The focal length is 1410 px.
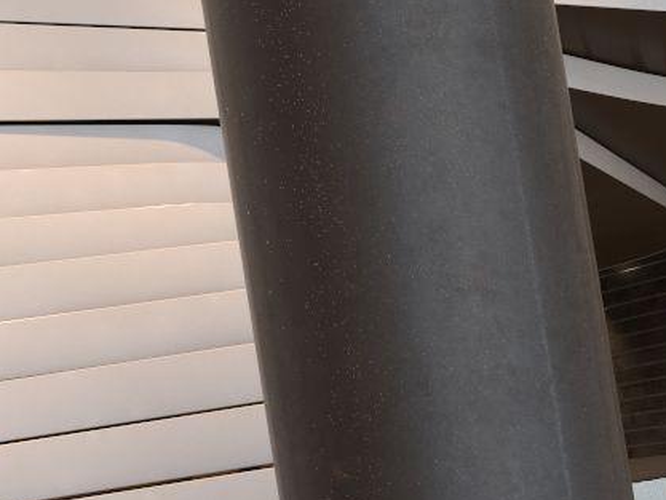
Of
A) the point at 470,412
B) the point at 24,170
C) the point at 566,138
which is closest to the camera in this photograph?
the point at 470,412

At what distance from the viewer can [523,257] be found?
1363mm

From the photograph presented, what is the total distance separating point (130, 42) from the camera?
5232mm

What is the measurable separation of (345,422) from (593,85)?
6263mm

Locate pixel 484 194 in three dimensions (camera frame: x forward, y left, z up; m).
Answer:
(1.36, -0.15, 0.05)

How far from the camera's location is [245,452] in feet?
13.0

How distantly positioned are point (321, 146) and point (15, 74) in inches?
147

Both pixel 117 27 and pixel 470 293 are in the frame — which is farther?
pixel 117 27

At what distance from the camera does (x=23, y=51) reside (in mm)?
5017

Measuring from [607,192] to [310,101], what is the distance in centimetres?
859

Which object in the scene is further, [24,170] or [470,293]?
[24,170]

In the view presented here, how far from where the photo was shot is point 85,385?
13.3 ft

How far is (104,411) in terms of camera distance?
4.06 metres

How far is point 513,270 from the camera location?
4.44 ft

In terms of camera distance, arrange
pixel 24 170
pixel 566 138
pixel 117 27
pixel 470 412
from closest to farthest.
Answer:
pixel 470 412 < pixel 566 138 < pixel 24 170 < pixel 117 27

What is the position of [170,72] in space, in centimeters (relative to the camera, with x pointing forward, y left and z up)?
(520, 57, 63)

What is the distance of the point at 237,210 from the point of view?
1.49m

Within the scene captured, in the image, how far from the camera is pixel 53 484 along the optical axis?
3966 millimetres

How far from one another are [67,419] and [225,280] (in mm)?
721

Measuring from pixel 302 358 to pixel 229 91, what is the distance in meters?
0.29

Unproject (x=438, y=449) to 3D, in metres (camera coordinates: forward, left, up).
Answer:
(1.32, -0.10, -0.19)

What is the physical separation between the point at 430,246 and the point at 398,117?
0.42 feet

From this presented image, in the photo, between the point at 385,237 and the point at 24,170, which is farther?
the point at 24,170
